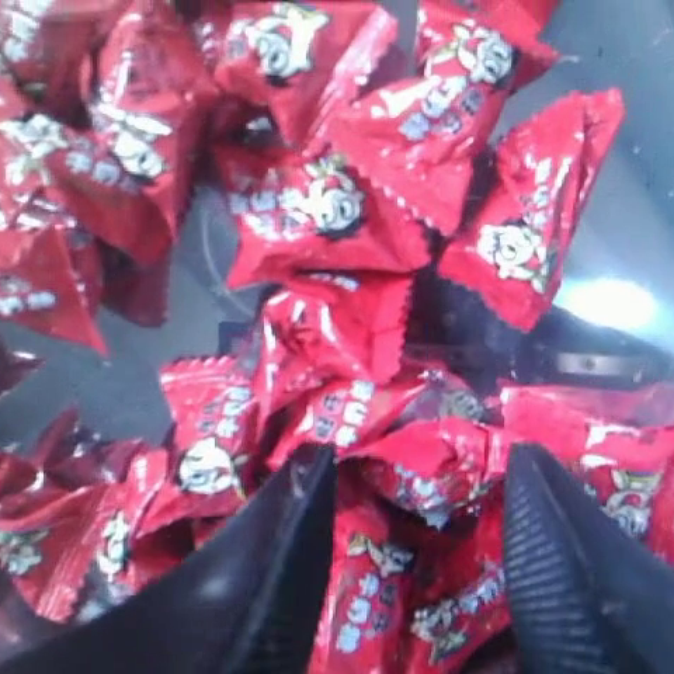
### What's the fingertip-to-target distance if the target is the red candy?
Estimated at 9 millimeters.

